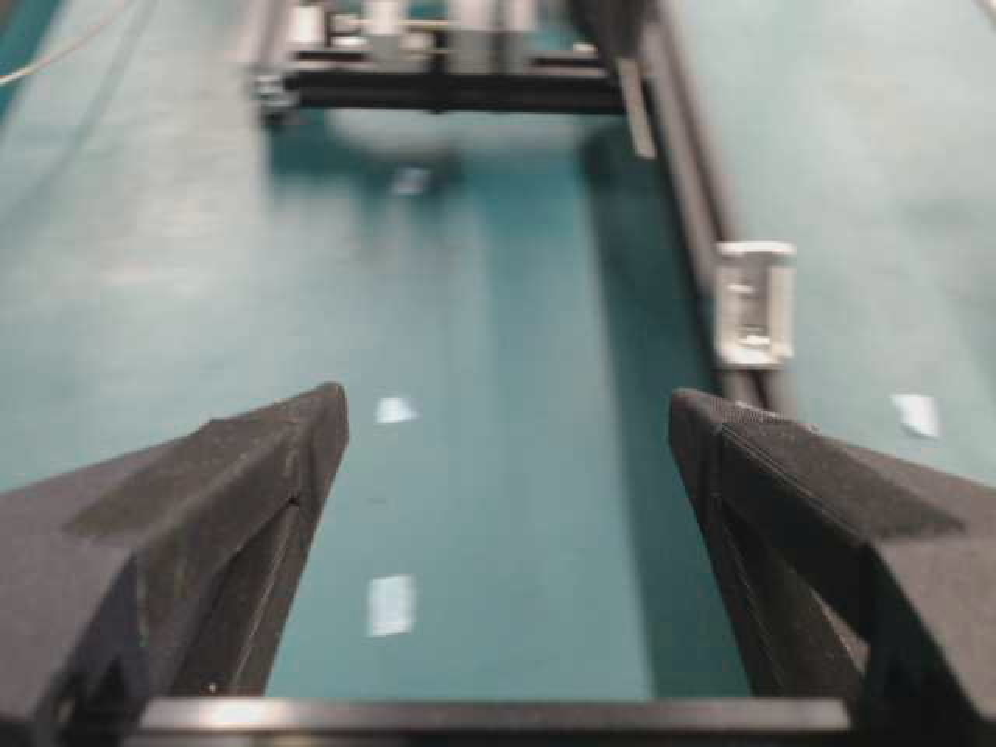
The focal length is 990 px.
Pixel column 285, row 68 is 3 cm above the tabletop.
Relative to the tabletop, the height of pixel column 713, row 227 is 3 cm.
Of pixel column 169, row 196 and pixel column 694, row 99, pixel column 169, row 196 is lower.
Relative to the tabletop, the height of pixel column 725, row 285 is 5 cm.
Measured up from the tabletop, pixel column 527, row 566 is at 0 cm.
